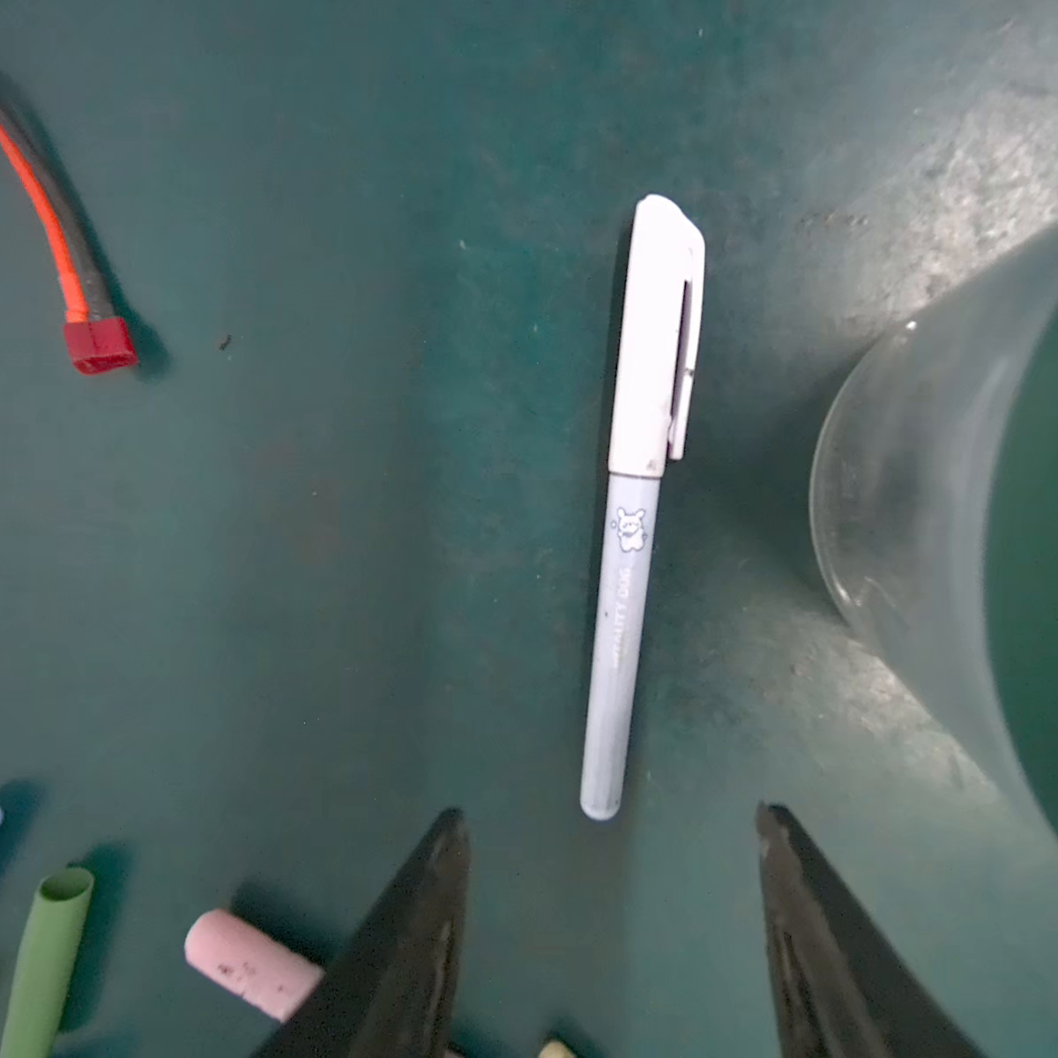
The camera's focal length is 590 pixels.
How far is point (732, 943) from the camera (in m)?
0.153
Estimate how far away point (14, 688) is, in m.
0.181
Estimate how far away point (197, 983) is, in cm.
17.9
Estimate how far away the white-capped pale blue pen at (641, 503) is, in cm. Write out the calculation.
Physical size: about 13.7 cm
Endpoints: (610, 817), (672, 203)
Size in pixels = sqrt((672 - 610)^2 + (817 - 203)^2) = 617 px
Depth = focal length * physical size / size in pixels = 590 * 13.7 / 617 = 13.1 cm
